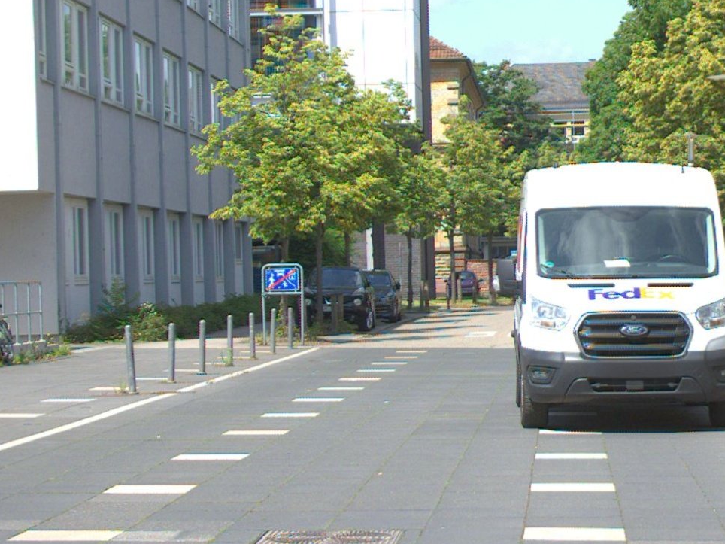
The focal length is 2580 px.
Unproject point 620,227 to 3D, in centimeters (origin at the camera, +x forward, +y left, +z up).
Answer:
(2478, -249, 43)

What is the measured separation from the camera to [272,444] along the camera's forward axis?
21.1 m

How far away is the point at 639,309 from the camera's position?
2246cm

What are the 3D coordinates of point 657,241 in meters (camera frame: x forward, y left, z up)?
(24.72, -2.84, 0.29)

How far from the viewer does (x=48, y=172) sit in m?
52.2

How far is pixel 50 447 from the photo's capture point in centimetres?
2100

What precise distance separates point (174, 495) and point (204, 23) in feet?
185

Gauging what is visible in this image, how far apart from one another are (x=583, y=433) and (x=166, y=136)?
4357cm

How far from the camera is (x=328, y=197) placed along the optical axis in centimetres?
5124

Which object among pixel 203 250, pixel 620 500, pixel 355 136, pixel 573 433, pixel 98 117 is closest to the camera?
pixel 620 500

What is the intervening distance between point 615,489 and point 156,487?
3044 mm

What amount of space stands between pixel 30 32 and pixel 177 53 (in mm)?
15667

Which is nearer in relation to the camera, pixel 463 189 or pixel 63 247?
pixel 63 247

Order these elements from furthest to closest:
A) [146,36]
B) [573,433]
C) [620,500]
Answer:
[146,36], [573,433], [620,500]

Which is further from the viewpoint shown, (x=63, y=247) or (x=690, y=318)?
(x=63, y=247)

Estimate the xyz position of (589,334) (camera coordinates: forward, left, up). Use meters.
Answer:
(22.54, -1.99, -0.54)

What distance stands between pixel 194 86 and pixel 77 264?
17.6 m

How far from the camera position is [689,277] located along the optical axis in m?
23.0

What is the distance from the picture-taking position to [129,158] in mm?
59814

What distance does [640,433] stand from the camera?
22.1 metres

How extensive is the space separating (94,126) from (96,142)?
361mm

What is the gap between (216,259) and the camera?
248 ft
